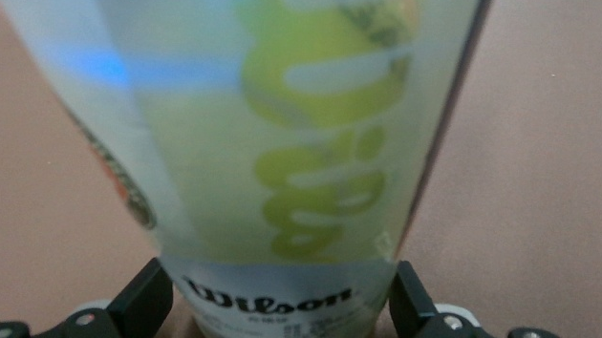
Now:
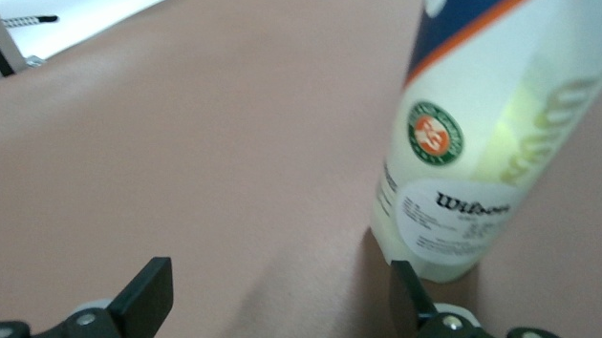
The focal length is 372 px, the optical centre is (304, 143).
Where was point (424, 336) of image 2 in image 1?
on the gripper
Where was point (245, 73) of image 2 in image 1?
hidden
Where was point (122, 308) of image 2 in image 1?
on the gripper
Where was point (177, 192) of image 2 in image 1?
out of view
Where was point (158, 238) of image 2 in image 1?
out of view
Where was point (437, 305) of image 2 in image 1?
on the gripper
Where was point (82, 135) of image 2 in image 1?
out of view
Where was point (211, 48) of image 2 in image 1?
hidden
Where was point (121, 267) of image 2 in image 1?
out of view
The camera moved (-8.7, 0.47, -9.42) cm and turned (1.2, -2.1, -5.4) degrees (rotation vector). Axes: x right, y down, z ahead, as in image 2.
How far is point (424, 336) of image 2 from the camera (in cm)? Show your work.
In image 1: it moves with the camera, so can't triangulate
Depth by eye ≈ 9.9 cm
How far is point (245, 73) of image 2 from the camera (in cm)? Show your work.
In image 1: hidden, so can't triangulate
Depth by eye ≈ 39.2 cm
